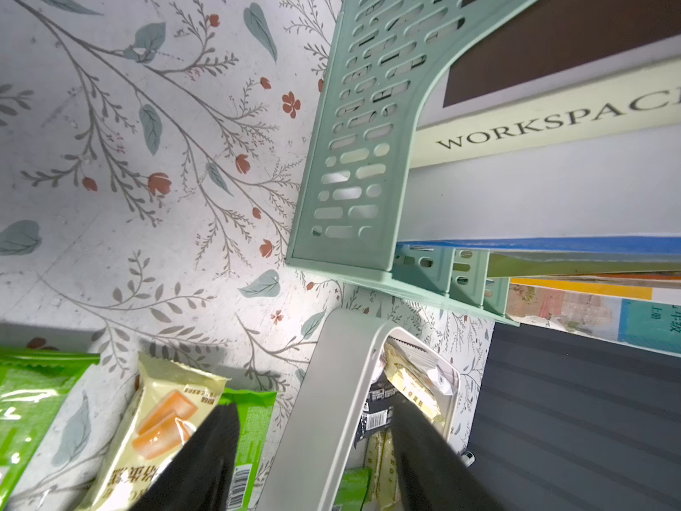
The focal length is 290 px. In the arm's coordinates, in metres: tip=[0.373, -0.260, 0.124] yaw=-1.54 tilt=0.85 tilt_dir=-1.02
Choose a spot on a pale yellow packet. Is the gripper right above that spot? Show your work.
Pale yellow packet: pixel (179, 392)
Where the gripper would land: (185, 336)
Offset right in the image ≈ -0.011 m
Offset up in the image ≈ -0.023 m
Image right, in the arm's axes = (cos(yaw), sin(yaw)) = (cos(-1.54), sin(-1.54)) = (0.031, -1.000)
Image up, in the arm's axes = (-sin(yaw), cos(yaw)) = (1.000, 0.031)
Move = offset right * image right + offset up * image up = -0.011 * (0.031, -1.000) + (-0.023) * (1.000, 0.031) = (-0.023, 0.010) m
Goal = tip + move = (0.373, -0.260) + (-0.023, 0.010) = (0.350, -0.250) m
Length of the move = sqrt((-0.023)^2 + 0.010^2) = 0.025 m
Lined up (within 0.02 m)? 0.025 >= 0.02, so no
